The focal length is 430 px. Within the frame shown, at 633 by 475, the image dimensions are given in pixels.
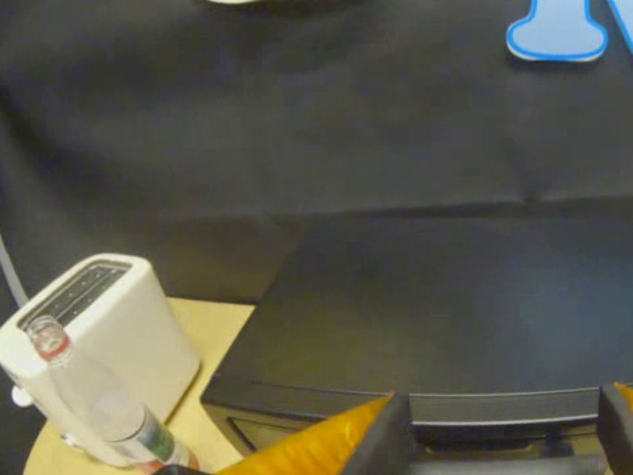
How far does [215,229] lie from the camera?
58.2cm

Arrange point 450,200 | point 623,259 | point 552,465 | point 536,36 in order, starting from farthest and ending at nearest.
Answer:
point 450,200 > point 536,36 > point 623,259 > point 552,465

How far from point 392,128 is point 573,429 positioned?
381 millimetres

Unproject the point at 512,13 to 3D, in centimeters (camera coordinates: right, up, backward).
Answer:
(18.2, 26.8, -34.6)

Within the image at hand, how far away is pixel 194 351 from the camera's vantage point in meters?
0.490

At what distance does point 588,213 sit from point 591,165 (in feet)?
0.228

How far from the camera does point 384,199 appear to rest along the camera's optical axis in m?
0.483

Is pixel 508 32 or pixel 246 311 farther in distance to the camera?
pixel 246 311

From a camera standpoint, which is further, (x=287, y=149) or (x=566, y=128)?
(x=287, y=149)

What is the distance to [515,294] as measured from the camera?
0.232m

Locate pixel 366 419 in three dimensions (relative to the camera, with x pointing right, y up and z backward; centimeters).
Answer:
(1.2, -7.3, -13.8)

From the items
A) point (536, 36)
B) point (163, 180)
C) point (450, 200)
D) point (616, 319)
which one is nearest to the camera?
point (616, 319)

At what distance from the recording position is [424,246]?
1.027ft

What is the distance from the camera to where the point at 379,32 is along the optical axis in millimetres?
399

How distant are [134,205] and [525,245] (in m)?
0.551

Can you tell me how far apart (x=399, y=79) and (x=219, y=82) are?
0.221m

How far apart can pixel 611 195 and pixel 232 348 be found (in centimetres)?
43.3

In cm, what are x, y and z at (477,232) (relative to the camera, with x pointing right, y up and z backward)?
(12.8, 0.4, -32.0)

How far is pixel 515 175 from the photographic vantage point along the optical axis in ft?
1.381

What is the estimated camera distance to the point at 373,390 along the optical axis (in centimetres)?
18.9

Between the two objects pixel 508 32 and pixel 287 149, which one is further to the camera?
pixel 287 149

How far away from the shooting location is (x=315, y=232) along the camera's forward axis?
37.6 cm

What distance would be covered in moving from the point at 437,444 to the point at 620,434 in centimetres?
9.2
